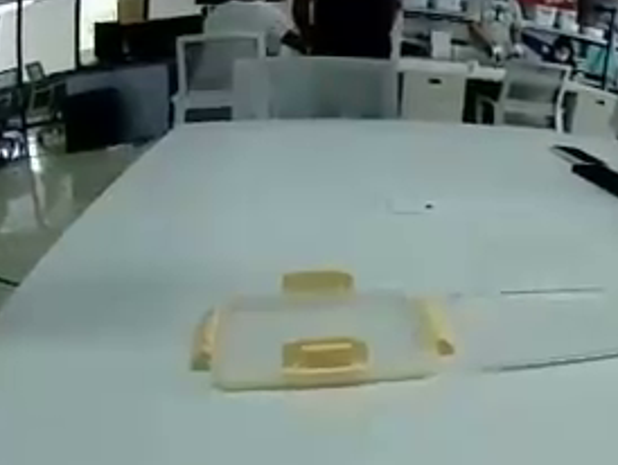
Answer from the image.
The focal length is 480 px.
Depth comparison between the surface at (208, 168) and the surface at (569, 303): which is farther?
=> the surface at (208, 168)
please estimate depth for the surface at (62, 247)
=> 55.8 centimetres
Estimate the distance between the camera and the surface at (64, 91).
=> 416.5 centimetres
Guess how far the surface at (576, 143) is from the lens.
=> 107.0 centimetres
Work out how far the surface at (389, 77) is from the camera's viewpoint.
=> 125.2 centimetres
